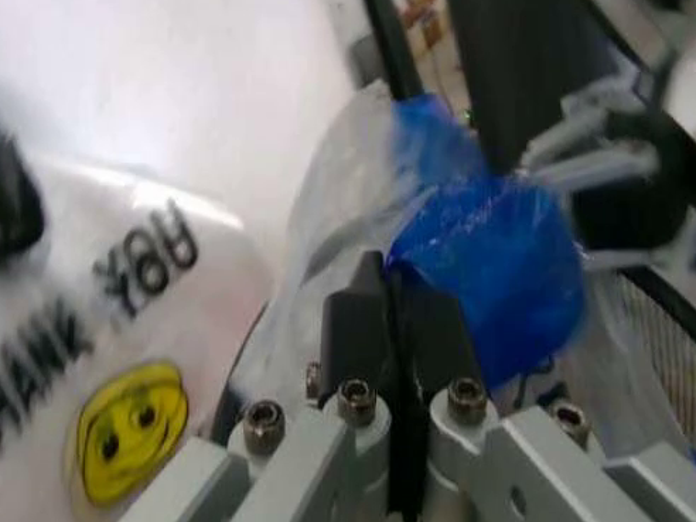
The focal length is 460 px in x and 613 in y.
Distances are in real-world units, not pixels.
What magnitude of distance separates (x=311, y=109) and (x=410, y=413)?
0.599 m

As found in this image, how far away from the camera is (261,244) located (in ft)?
1.843

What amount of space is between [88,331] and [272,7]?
40.1 centimetres

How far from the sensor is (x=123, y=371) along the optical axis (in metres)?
0.391

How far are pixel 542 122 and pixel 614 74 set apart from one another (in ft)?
0.394

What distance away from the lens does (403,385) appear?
9.8 cm

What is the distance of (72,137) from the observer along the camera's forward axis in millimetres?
411

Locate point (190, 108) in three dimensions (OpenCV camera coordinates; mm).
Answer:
(-173, -125, 508)

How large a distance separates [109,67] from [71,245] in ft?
0.493

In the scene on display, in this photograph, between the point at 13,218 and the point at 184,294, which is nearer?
the point at 13,218

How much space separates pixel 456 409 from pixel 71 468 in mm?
371

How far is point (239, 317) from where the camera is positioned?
441 millimetres

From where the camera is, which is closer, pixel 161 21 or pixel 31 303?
pixel 31 303

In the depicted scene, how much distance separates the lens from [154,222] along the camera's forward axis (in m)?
0.399

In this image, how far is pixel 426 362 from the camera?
3.83 inches

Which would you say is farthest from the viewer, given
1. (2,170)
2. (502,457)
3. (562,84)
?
(562,84)

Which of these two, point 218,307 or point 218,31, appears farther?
point 218,31

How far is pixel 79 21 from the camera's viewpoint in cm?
42.7

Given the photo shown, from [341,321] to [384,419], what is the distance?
27 mm

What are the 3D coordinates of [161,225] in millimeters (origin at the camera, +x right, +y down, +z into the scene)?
(-162, -23, 402)

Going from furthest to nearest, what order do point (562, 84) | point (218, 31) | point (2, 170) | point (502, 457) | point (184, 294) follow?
point (562, 84) > point (218, 31) > point (184, 294) > point (2, 170) > point (502, 457)

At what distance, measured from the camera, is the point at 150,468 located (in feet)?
1.331

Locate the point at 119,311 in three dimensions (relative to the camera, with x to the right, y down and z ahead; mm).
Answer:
(-194, 33, 388)
